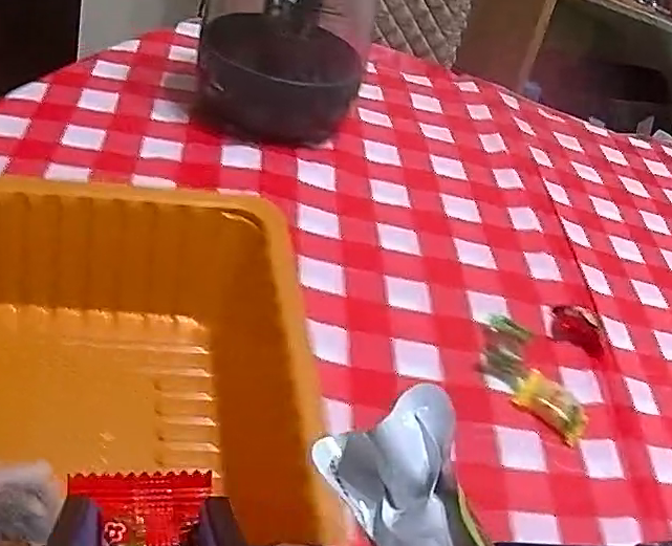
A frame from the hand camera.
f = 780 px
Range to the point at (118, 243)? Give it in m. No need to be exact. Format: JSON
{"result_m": 0.39}
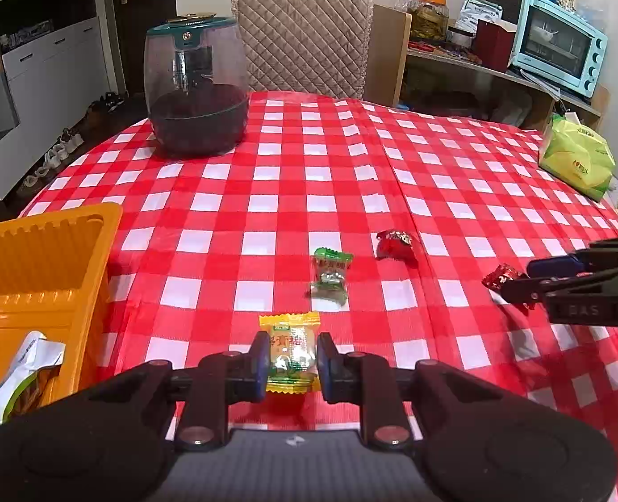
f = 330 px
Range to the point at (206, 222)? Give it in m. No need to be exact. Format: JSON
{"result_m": 0.30}
